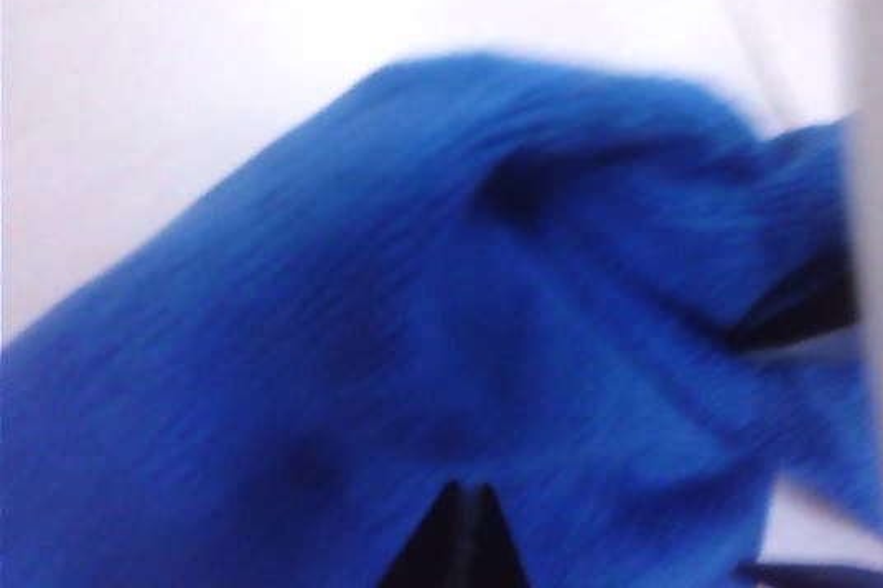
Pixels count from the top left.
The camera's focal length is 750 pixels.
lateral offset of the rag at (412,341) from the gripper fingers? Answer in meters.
left by 0.014

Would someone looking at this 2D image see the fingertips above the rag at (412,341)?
no

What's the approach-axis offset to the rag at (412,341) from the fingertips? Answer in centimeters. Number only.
3.8

